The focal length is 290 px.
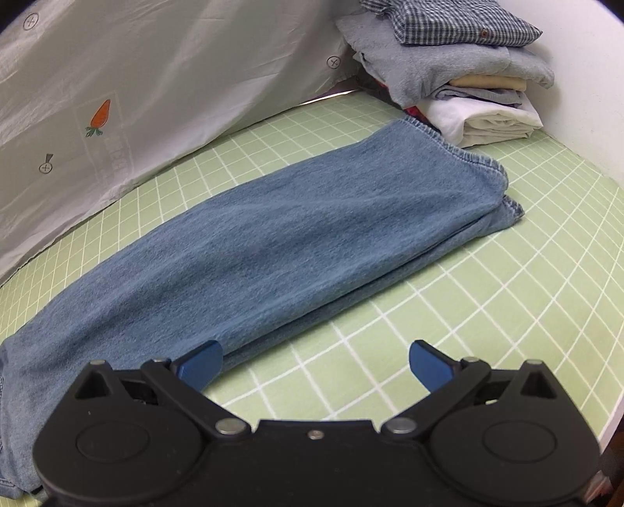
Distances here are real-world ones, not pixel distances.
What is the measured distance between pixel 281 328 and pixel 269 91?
1.384 ft

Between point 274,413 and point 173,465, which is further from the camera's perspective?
point 274,413

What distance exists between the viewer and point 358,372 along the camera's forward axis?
20.1 centimetres

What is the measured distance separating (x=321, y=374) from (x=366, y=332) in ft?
0.157

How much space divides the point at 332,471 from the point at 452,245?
9.57 inches

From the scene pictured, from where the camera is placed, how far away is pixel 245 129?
47.4cm

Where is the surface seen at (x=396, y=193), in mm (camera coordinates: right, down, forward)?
(85, -83, 301)

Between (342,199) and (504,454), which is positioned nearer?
(504,454)

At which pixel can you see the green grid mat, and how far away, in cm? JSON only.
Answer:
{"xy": [468, 312], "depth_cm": 21.8}

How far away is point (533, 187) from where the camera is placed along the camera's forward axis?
0.307 m

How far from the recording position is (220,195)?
0.328 metres

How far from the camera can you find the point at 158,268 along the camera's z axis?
255 mm

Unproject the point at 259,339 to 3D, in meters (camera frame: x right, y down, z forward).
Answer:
(-0.044, 0.052, 0.208)

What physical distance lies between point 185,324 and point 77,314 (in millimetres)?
155

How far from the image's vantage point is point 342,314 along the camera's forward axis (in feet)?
0.762

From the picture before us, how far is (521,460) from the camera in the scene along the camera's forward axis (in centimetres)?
3.7

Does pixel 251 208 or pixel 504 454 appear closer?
pixel 504 454

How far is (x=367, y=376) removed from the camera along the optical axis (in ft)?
0.651
